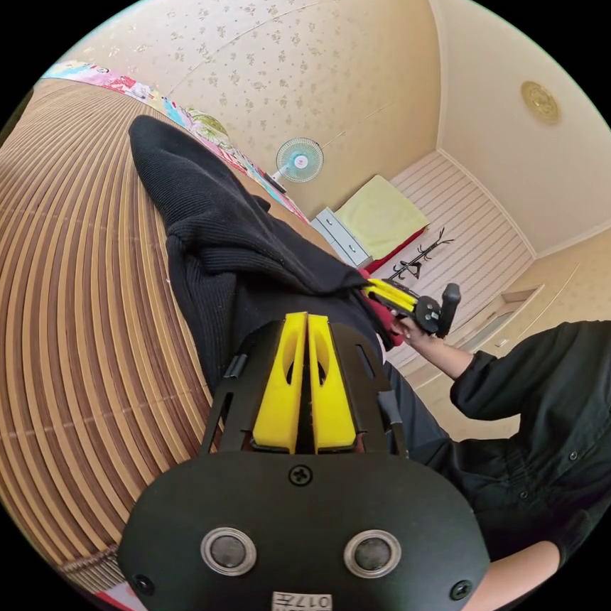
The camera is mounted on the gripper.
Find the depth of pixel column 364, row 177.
Approx. 9.7 feet
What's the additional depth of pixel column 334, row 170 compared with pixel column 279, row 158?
Approx. 2.8 feet
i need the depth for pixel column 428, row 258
Approx. 9.9 feet
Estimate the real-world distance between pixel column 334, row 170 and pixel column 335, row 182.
Approx. 0.7 feet
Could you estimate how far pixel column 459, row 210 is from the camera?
Approx. 9.1 feet
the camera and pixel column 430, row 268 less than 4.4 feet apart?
No
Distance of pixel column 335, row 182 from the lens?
Approx. 9.1 feet
